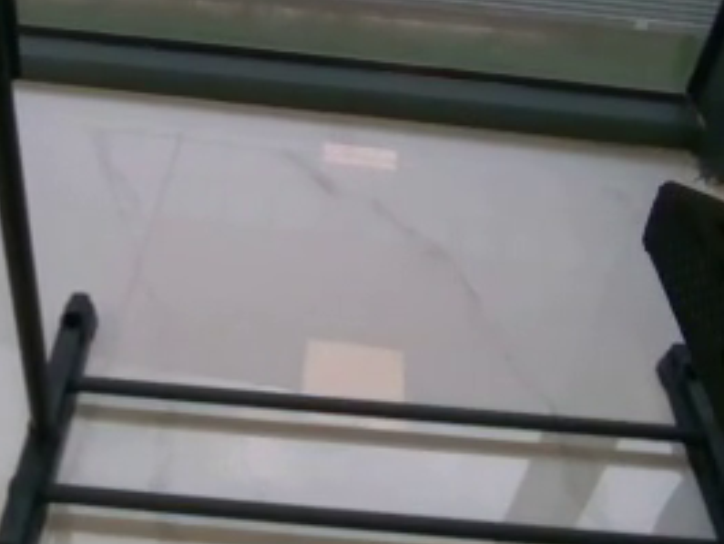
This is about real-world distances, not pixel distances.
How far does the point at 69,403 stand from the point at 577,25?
3.222 ft

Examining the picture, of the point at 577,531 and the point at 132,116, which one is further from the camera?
the point at 132,116

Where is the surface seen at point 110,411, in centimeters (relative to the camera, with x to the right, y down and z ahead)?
(-27.7, 15.4, 95.6)

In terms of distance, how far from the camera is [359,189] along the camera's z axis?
1320mm

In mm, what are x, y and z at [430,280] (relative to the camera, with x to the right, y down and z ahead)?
(83, 11, 1197)

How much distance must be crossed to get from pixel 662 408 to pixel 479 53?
65.4 centimetres

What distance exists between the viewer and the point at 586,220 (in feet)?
4.404

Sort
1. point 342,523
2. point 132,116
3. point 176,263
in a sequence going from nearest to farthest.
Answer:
point 342,523 → point 176,263 → point 132,116

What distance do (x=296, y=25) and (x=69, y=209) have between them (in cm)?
49.6

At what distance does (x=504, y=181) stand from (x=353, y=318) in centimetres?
39.1

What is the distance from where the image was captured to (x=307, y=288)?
1.152 metres

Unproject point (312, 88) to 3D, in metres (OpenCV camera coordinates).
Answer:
(-0.083, -0.292, 1.426)

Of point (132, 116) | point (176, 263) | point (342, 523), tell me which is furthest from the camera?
point (132, 116)

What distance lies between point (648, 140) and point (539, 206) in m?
0.268

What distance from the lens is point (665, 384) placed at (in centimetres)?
112.3

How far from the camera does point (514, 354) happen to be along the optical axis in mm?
1124

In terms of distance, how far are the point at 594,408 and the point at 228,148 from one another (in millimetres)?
638

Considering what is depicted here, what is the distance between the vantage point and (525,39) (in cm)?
146.5

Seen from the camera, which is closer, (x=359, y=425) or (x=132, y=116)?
(x=359, y=425)

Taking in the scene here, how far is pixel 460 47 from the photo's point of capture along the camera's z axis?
146.9 centimetres

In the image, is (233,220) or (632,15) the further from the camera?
(632,15)

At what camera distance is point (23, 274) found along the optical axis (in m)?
0.702

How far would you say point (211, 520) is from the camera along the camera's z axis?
2.892ft
